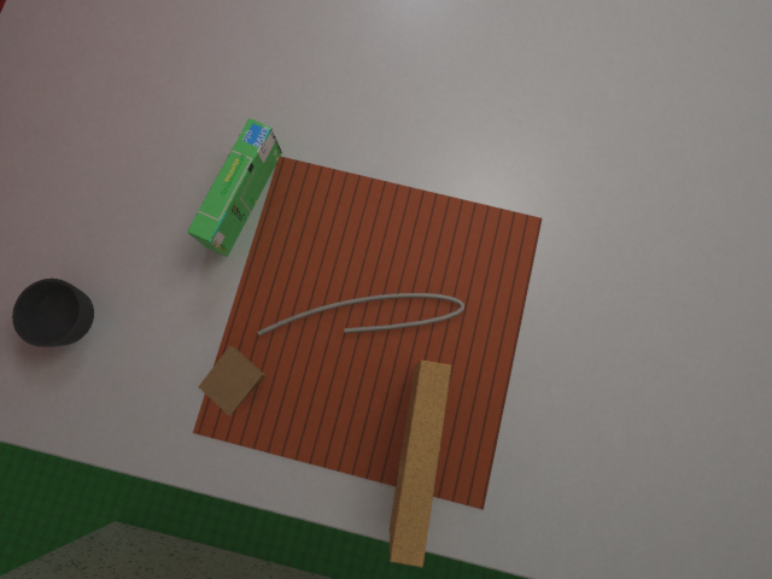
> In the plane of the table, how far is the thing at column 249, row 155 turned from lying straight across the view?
66 deg.
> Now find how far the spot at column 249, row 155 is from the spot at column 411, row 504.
36 cm.
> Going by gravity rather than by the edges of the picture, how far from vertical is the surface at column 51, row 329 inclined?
90 deg.
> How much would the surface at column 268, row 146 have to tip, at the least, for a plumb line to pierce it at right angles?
89 deg.
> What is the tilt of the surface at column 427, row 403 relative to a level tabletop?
0 deg.
